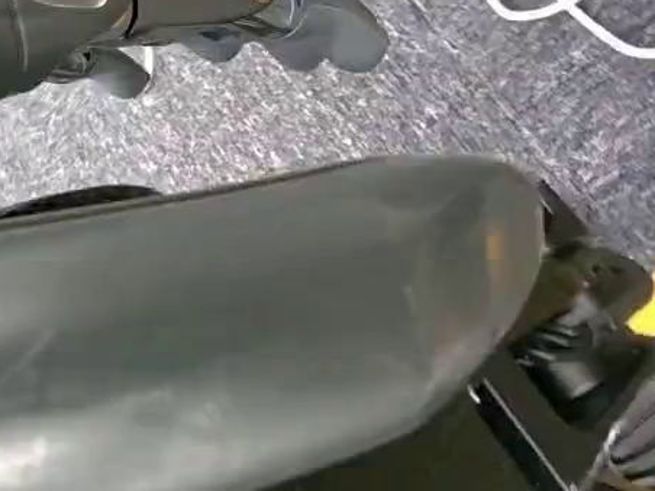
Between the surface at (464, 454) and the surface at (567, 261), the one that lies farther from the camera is the surface at (567, 261).
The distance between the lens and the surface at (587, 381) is 21.1cm.
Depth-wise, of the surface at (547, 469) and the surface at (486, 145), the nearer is the surface at (547, 469).
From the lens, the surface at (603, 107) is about 54.0cm away.
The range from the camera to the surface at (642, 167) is 53.5cm.
